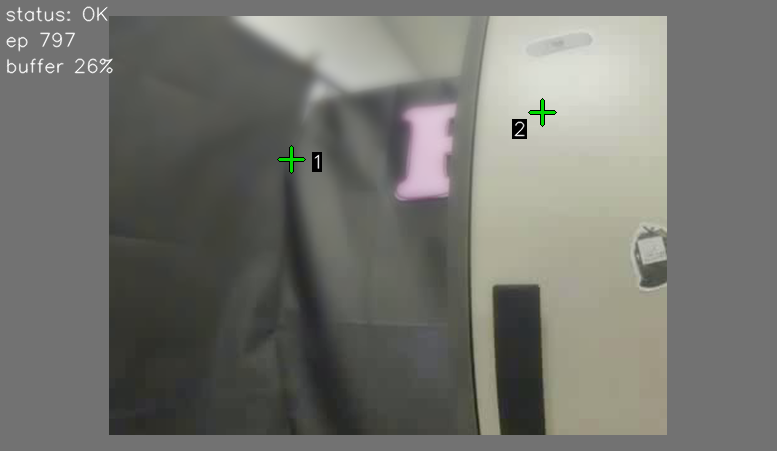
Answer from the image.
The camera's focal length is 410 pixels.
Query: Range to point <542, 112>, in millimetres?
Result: Roughly 308 mm
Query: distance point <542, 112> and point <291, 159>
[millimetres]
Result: Roughly 1088 mm
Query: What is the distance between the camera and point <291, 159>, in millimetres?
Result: Roughly 1289 mm
